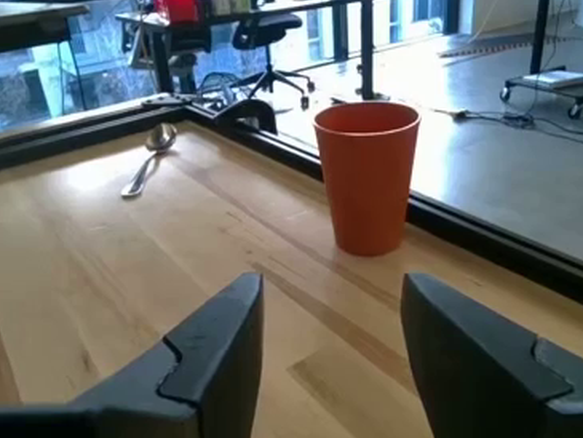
Prompt: Which is the far one, the spot at (478,67) or the spot at (380,392)?
1) the spot at (380,392)
2) the spot at (478,67)
Response: 2

Prompt: Distance of the spot at (577,176) from the lens?
1) 35 ft
2) 16 ft
3) 8 ft
4) 4 ft
Response: 3

Prompt: What is the range offset of the spot at (425,75) behind the spot at (336,245)?
1) 12 ft
2) 26 ft
3) 56 ft
Response: 1

Prompt: Can you tell me which is farther away, the spot at (454,27) or the spot at (163,344)?
1) the spot at (454,27)
2) the spot at (163,344)
Response: 1

Prompt: what is distance between the spot at (336,245) and the spot at (577,176)
1) 8 ft
2) 4 ft
Response: 1

